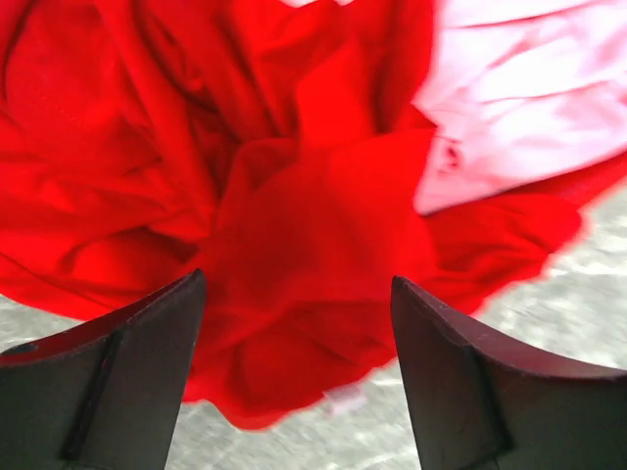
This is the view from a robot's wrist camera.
Euclidean distance to the red t-shirt at [294, 196] from fingertips (centimeters): 5.2
